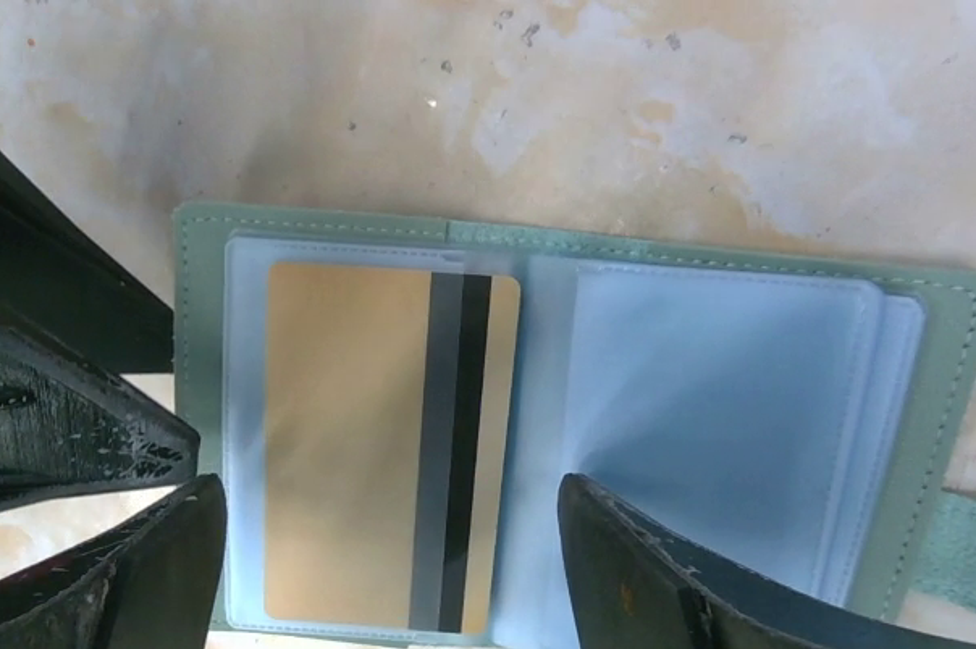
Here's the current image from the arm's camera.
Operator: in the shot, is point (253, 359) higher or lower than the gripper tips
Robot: higher
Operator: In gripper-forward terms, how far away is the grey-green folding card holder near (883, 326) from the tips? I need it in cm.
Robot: 0.9
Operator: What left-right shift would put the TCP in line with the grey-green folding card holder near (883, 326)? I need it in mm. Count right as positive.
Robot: 90
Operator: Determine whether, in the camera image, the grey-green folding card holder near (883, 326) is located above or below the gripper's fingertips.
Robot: above
